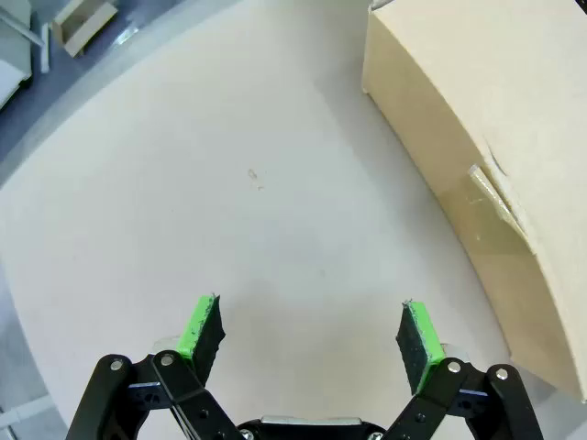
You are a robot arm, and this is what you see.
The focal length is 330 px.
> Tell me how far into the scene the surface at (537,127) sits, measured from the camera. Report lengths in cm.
12.6
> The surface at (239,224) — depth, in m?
0.247
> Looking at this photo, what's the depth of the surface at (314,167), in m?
0.243
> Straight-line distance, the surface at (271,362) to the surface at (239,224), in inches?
4.2
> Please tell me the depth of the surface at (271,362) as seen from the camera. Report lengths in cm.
23.4
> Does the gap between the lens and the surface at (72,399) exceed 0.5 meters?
No
